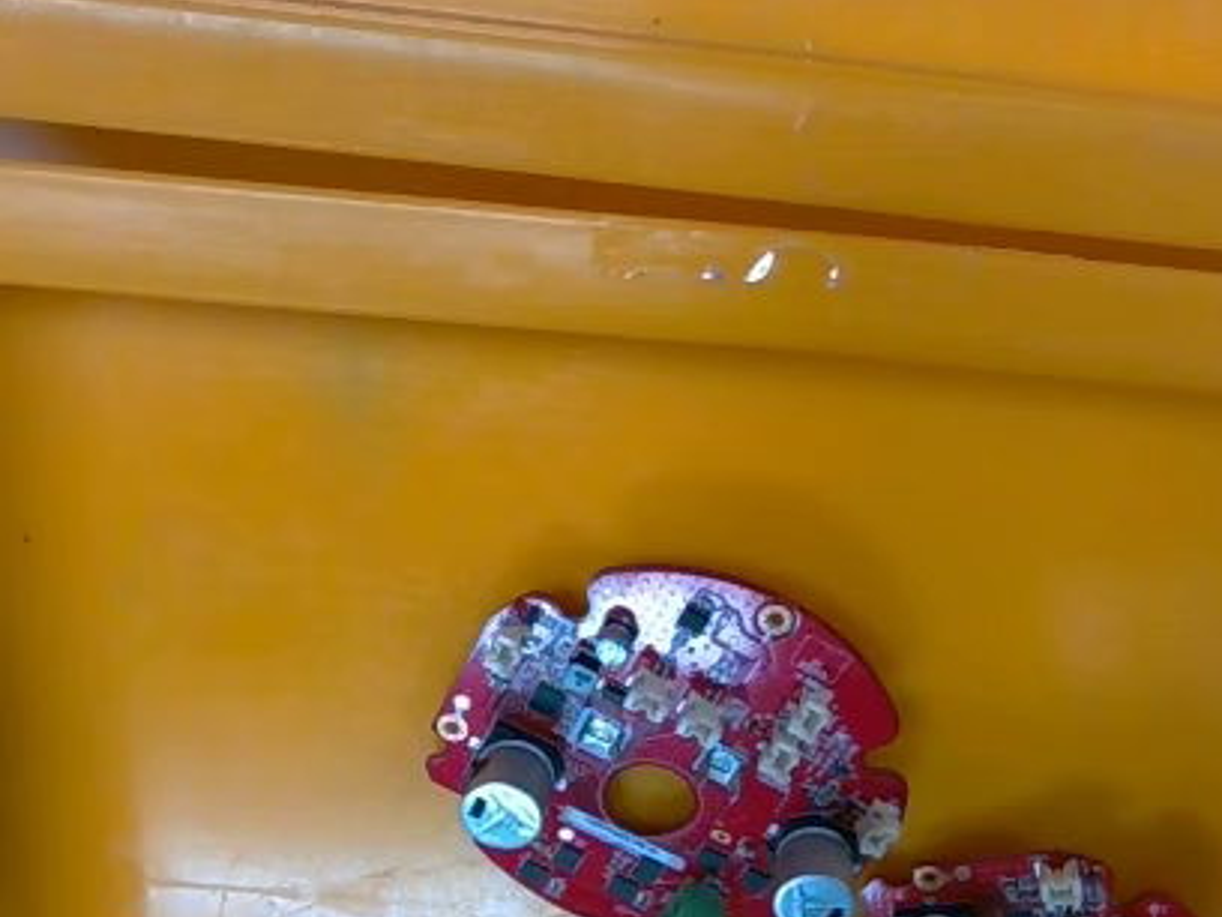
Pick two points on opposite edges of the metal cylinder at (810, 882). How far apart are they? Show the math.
Real span ≈ 1.5 cm
Edges: (774, 882), (852, 882)
Span in pixels = 852 - 774 = 78 px
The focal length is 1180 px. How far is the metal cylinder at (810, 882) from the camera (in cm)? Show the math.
Distance from the camera = focal length × real span / span in pixels = 1180 × 1.5 / 78 = 22.7 cm
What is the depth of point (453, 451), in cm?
22.2
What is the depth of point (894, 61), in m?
0.197
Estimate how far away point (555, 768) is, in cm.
23.5
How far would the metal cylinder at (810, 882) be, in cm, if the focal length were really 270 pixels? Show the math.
Distance from the camera = focal length × real span / span in pixels = 270 × 1.5 / 78 = 5.2 cm
